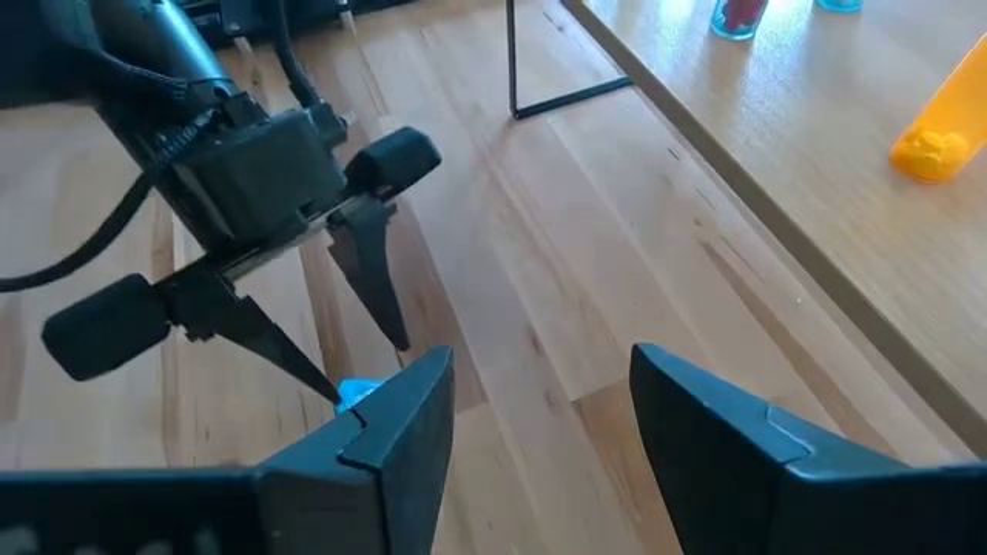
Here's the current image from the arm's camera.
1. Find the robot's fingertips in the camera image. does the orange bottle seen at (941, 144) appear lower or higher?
higher
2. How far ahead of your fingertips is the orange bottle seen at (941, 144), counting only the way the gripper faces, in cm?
around 8.9 cm
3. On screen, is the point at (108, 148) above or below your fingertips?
above
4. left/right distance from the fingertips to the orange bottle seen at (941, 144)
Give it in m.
right by 0.148 m
